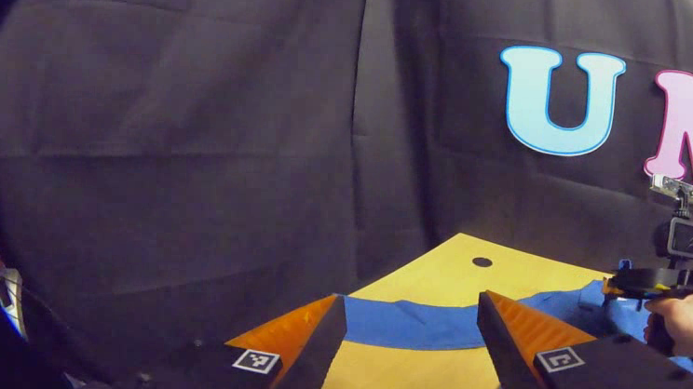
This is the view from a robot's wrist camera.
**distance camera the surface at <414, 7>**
approximately 793 millimeters

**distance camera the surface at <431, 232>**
approximately 1058 millimeters

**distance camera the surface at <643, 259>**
approximately 484 millimeters

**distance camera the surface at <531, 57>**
approximately 597 millimeters

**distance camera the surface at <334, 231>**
approximately 1042 millimeters

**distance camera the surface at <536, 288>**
approximately 579 millimeters

